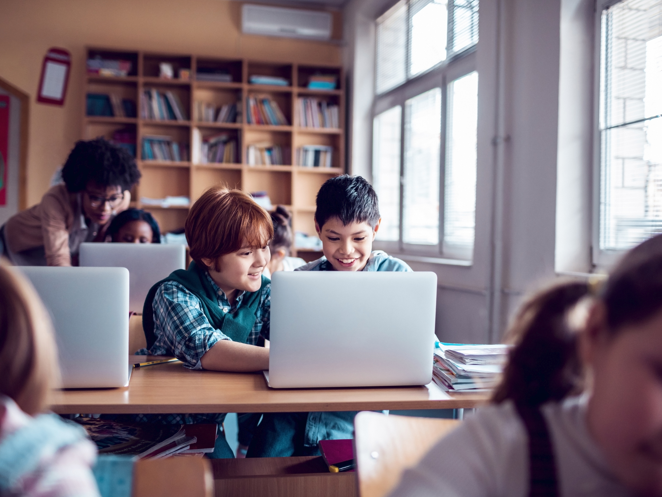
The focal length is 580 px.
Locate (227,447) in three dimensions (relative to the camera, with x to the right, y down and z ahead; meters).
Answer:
(-0.28, 0.54, 1.57)

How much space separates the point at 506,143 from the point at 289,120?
2.55 metres

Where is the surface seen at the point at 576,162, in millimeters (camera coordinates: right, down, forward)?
(1098, -385, 2598)

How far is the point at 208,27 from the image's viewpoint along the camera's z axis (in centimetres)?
496

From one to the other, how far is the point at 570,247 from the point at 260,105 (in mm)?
3109

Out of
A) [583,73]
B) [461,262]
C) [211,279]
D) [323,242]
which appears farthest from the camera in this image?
[461,262]

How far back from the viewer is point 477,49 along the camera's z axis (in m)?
3.10

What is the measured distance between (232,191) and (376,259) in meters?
0.58

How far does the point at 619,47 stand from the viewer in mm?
2469

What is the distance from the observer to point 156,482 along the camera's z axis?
0.71 metres

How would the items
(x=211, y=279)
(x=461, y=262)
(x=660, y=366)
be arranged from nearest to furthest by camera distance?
(x=660, y=366)
(x=211, y=279)
(x=461, y=262)

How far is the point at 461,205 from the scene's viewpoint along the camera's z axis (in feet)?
11.6

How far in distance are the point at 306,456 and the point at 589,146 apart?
1932 mm

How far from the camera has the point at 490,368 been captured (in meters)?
1.29

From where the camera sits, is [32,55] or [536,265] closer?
[536,265]

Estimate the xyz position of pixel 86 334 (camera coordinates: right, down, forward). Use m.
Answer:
(-0.50, 0.18, 1.18)

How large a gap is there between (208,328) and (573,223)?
72.9 inches

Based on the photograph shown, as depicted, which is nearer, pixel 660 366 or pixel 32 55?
pixel 660 366

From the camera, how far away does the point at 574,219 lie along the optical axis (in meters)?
2.60

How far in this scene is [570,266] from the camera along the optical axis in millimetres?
2619

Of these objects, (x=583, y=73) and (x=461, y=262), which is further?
(x=461, y=262)

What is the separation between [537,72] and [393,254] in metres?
2.12

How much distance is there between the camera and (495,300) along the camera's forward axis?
9.78ft
